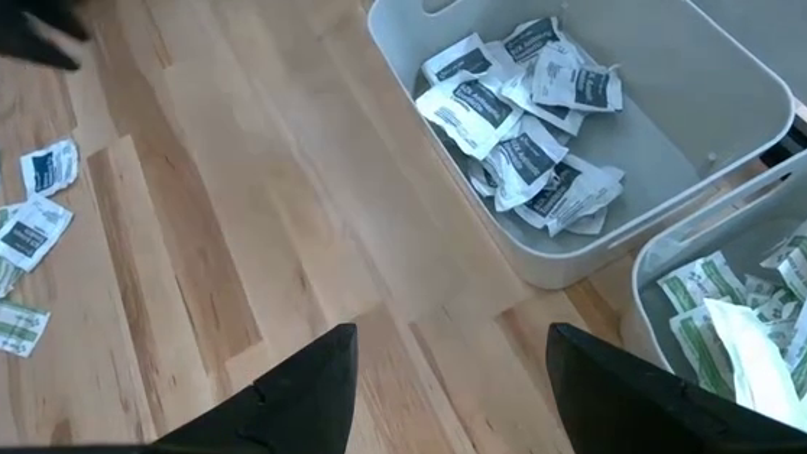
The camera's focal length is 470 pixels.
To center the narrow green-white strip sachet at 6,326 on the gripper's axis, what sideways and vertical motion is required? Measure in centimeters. To center the narrow green-white strip sachet at 6,326 on the tool axis, the gripper moves 32.0 centimeters left and 11.5 centimeters down.
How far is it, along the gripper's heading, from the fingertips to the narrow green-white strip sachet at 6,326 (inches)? The narrow green-white strip sachet at 6,326 is 8.5 inches ahead.
